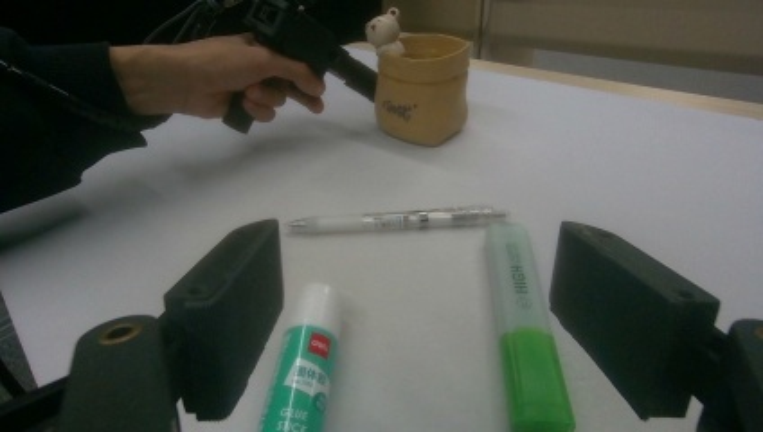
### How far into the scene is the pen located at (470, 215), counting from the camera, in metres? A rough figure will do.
Roughly 0.26m.

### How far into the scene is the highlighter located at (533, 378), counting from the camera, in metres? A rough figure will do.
Roughly 0.16m.

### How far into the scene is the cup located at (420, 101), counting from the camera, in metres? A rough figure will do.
Roughly 0.33m.

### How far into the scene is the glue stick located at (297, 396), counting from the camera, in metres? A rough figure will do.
Roughly 0.15m.

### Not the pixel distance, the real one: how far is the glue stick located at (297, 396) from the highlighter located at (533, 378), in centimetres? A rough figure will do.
My estimate is 9cm.

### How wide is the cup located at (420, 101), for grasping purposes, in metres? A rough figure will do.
Roughly 0.08m.

